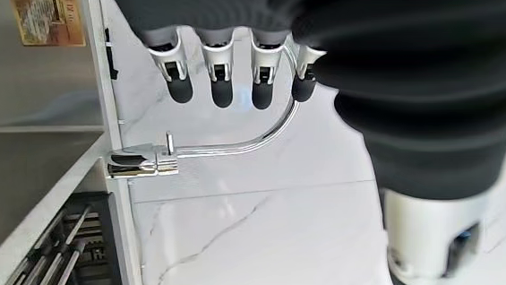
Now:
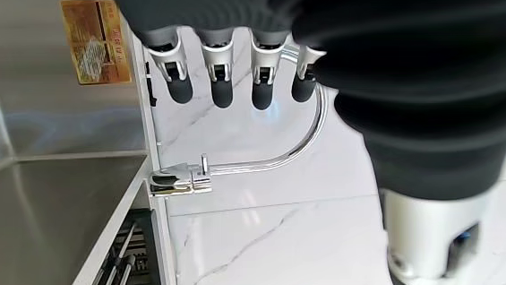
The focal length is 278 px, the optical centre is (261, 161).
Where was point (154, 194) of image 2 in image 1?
[113, 175]
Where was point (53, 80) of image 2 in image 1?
out of view
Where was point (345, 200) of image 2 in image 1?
[319, 188]
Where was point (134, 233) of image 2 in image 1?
[88, 219]
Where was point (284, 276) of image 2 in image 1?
[256, 265]
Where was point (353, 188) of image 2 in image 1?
[328, 176]
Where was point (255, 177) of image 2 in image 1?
[228, 161]
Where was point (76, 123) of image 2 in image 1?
[19, 91]
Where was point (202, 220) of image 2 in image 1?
[170, 208]
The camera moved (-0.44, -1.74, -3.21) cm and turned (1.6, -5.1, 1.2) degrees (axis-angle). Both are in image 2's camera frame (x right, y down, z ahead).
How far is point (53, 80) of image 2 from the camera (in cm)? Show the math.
In image 1: out of view, so can't triangulate
Depth by eye ≈ 41.8 cm
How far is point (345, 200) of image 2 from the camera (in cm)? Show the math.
In image 1: (319, 188)
Lens distortion: small
With the camera's turn undone = (319, 188) rotated by (-1.6, 5.1, -1.2) degrees = (346, 195)
Shift in y = 195 - 200 = -5 px, too small to triangulate
Depth by eye ≈ 71.0 cm
